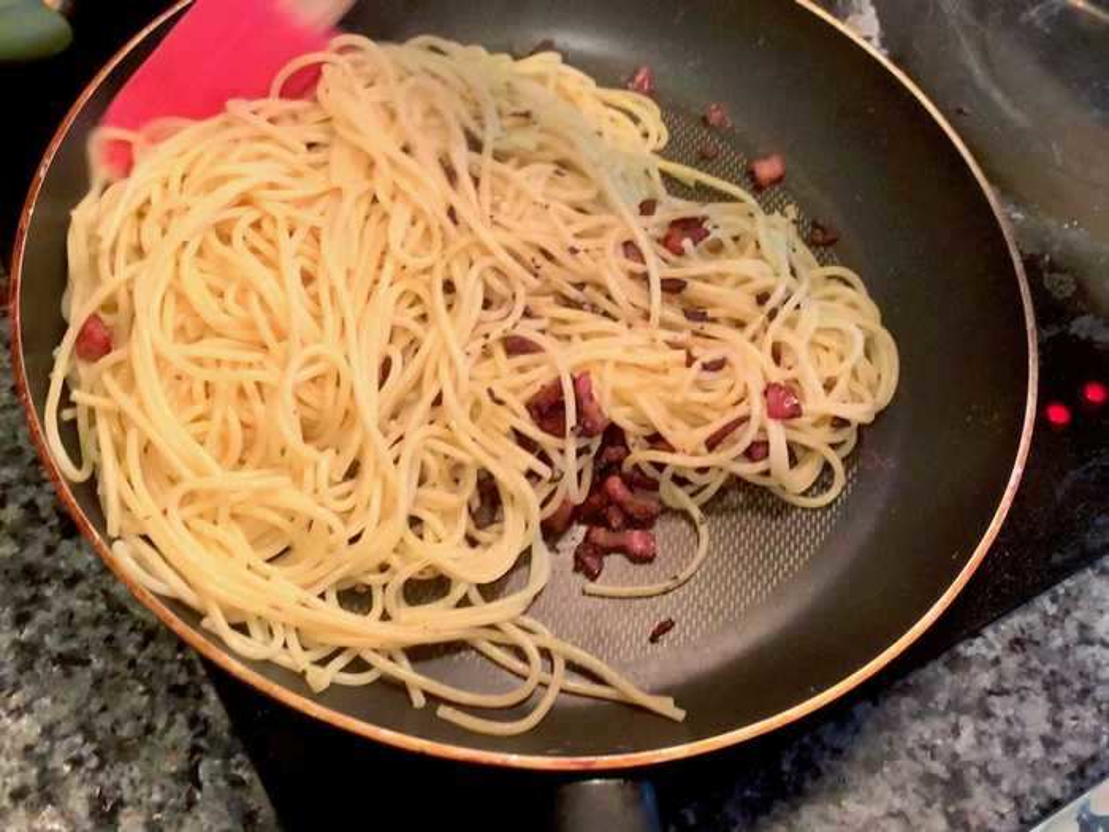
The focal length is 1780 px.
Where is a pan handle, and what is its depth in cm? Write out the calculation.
Pixel: (605, 807)
Edges: (555, 807), (658, 807)
Apparent span = 658 - 555 = 103 px
Real span ≈ 2.6 cm
Depth = focal length · real span / apparent span = 1780 · 2.6 / 103 = 44.9 cm
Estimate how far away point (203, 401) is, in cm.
55.1
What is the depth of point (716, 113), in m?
0.666
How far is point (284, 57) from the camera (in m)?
0.598
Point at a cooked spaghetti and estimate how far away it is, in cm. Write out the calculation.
Pixel: (433, 360)
Edges: (53, 392), (883, 328)
Apparent span = √((883 - 53)² + (392 - 328)²) = 832 px
Real span ≈ 26.6 cm
Depth = focal length · real span / apparent span = 1780 · 26.6 / 832 = 56.9 cm
